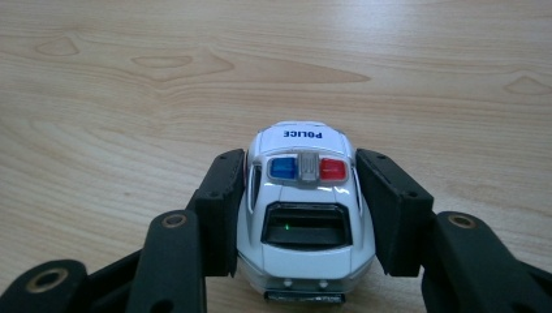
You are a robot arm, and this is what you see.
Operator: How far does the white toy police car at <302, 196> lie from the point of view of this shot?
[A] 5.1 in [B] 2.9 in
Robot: B
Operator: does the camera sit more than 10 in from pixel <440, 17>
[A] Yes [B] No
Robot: B
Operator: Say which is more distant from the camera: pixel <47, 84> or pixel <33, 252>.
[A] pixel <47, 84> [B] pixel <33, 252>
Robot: A
